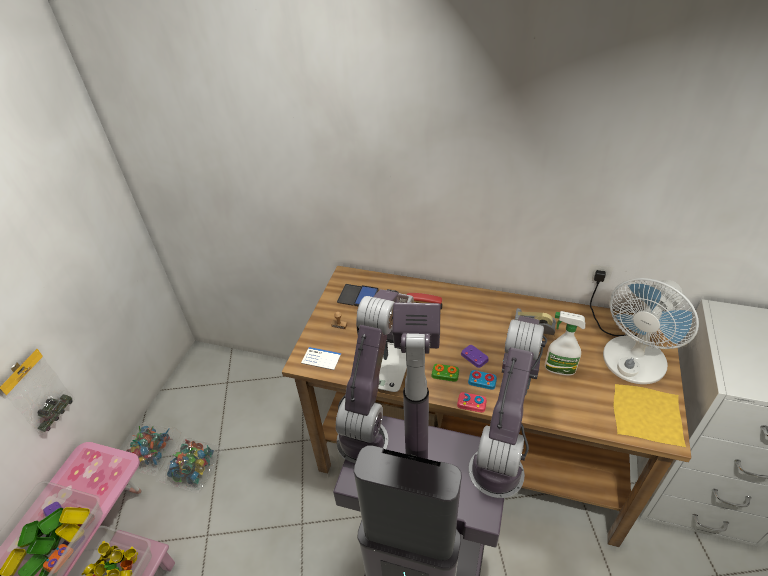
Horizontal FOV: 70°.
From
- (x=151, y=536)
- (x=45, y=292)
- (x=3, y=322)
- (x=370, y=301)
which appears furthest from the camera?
(x=151, y=536)

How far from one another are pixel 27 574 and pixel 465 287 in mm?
1923

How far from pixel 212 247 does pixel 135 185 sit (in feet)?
1.366

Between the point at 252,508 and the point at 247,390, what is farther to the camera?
the point at 247,390

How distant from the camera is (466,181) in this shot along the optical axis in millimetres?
1909

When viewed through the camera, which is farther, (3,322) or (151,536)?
(151,536)

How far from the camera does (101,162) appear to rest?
2.235 metres

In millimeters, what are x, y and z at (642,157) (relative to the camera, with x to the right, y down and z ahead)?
(795, -401, 1678)

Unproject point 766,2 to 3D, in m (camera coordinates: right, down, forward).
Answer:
(0.935, -0.698, 1.334)

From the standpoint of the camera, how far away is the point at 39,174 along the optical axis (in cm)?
196.4

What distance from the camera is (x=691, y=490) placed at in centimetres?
203.7

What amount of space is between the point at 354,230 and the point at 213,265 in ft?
2.669

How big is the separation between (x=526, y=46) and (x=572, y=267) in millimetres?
830

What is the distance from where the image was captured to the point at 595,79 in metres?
1.563

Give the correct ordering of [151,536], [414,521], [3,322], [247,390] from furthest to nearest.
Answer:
[247,390] → [151,536] → [3,322] → [414,521]

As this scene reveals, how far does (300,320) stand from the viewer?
2711mm

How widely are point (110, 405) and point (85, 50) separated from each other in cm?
151.4

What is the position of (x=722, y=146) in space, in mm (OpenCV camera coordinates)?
(987, -412, 1590)

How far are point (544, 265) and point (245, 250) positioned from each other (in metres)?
1.305

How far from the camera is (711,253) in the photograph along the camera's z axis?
1.833 meters

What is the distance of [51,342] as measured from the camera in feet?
7.004

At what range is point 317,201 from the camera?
216.0cm
